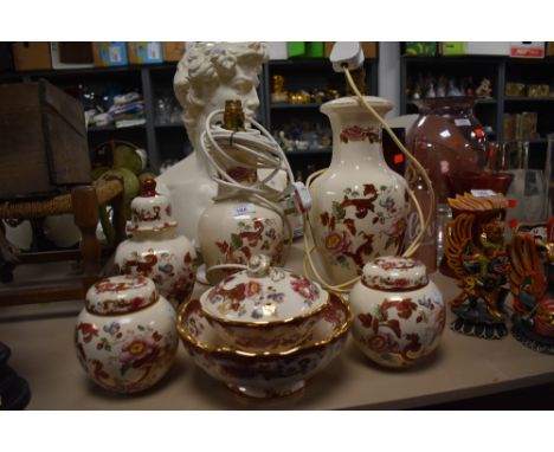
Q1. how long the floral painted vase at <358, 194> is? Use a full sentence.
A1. The actual length of the floral painted vase at <358, 194> is close to 29.1 centimeters.

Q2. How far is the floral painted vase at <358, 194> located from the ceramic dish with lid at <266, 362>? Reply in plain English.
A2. Straight-line distance, the floral painted vase at <358, 194> to the ceramic dish with lid at <266, 362>: 37.5 centimeters.

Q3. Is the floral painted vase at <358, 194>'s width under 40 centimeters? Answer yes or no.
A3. Yes

